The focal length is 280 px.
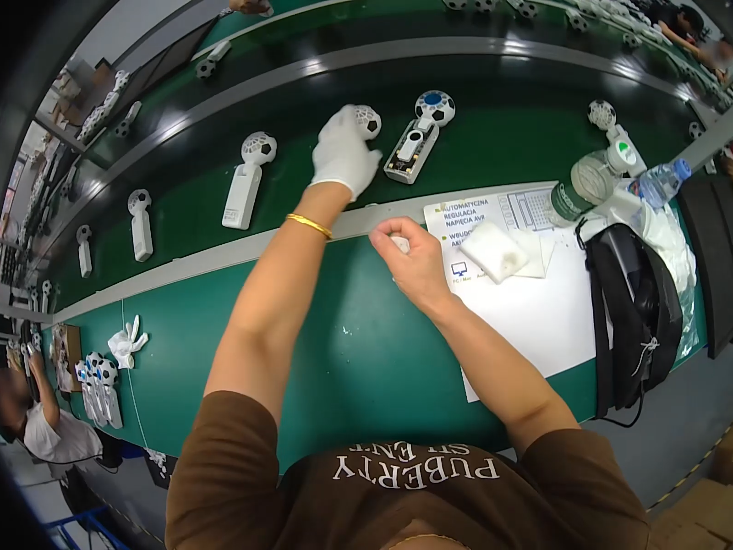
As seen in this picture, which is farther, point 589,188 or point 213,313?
point 213,313

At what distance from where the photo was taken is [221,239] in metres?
0.42

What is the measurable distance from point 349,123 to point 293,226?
18.5 cm

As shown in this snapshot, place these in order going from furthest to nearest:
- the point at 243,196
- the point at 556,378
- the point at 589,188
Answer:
the point at 243,196
the point at 556,378
the point at 589,188

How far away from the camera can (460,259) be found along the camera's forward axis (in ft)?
1.21

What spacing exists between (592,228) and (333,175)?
15.98 inches

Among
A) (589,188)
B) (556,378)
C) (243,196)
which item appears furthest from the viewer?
(243,196)

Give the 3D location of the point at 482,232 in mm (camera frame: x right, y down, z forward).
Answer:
(153, -57, 348)

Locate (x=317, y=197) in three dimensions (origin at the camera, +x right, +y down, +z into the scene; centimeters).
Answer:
(-5.7, -8.8, 31.1)

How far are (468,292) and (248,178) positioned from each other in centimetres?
38.0

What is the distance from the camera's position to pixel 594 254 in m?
0.32

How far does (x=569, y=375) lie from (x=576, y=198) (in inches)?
9.99

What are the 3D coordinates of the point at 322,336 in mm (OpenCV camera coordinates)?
(-62, 85, 384)

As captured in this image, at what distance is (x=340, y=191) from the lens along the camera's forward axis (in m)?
0.32

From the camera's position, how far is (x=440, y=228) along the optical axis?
37.7 centimetres

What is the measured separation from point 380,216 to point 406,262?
4.41 inches

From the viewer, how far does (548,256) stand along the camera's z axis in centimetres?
34.7

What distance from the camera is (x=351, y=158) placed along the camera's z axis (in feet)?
1.12

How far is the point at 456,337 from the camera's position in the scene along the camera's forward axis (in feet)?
1.01

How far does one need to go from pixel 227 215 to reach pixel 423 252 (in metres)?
0.32

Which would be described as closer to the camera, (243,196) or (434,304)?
(434,304)

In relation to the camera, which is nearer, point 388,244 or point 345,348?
point 388,244

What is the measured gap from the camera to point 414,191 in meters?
0.40
